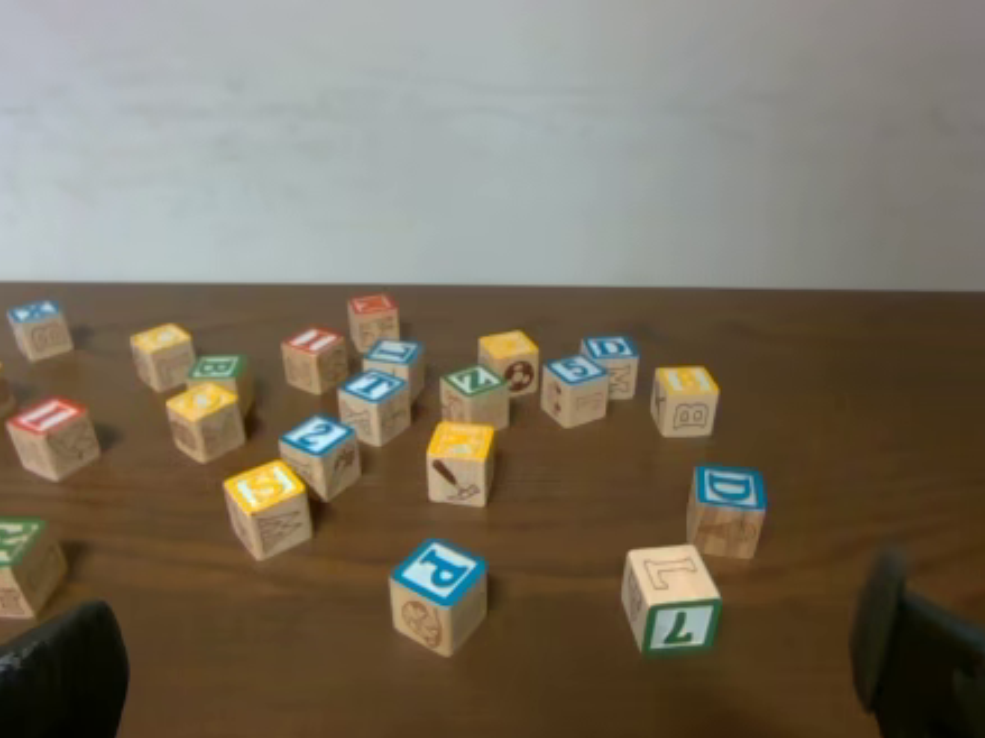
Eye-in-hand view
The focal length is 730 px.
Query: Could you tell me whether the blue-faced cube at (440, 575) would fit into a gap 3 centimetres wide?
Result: No.
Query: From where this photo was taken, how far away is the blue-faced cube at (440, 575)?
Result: Somewhere near 29.0 centimetres.
